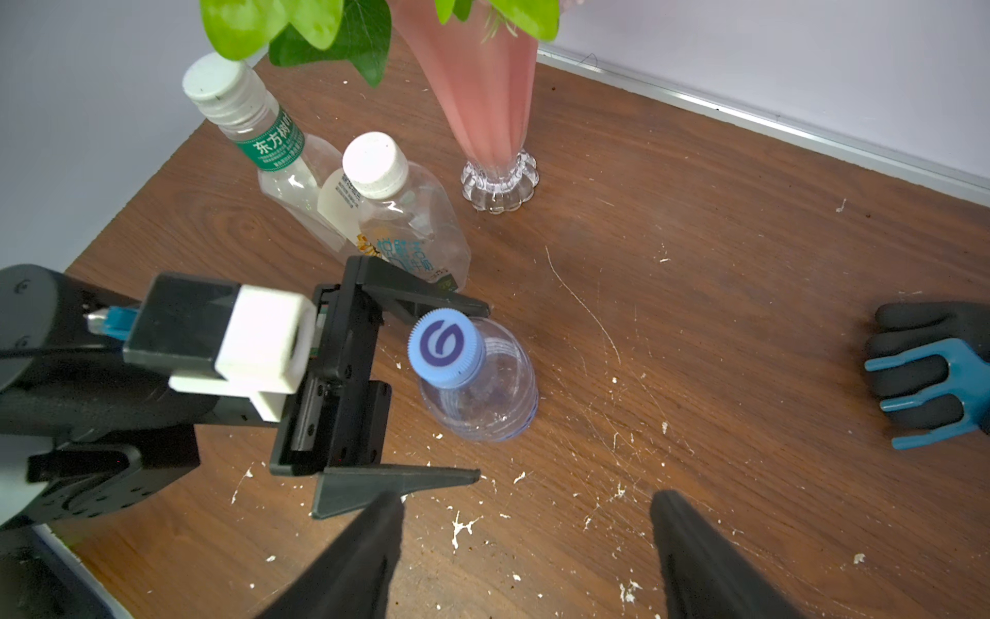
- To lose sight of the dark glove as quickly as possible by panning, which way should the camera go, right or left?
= left
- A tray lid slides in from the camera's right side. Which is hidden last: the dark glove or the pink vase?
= the pink vase
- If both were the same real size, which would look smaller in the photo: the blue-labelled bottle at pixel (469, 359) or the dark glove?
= the dark glove
